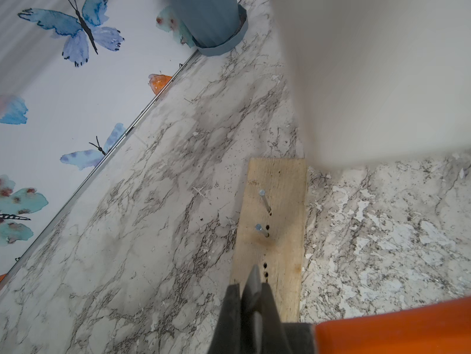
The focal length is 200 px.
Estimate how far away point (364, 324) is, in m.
0.071
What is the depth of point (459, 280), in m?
0.207
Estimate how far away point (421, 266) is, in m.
0.221
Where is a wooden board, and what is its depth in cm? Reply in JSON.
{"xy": [278, 176], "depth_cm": 26.6}
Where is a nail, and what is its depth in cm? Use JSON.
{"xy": [262, 192], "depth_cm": 26.3}
